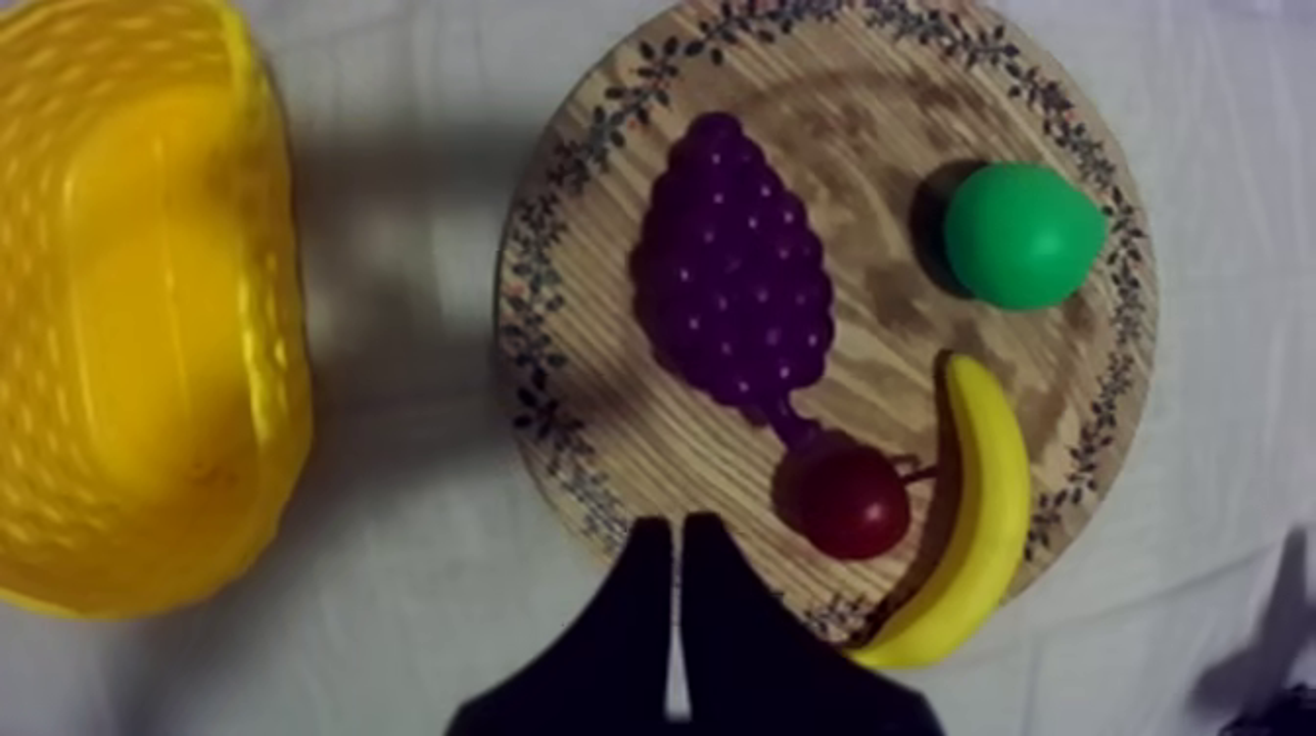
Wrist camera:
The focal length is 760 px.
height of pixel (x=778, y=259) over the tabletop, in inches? 1.8 inches
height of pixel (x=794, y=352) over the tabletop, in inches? 1.9 inches
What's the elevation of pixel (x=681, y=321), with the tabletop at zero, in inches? 1.7 inches
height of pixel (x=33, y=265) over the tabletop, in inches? 0.8 inches
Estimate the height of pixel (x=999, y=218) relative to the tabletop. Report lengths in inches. 2.1 inches
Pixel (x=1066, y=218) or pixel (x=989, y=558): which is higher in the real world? pixel (x=1066, y=218)
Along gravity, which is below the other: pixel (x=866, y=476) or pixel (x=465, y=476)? pixel (x=465, y=476)
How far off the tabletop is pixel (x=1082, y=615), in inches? 0.0 inches
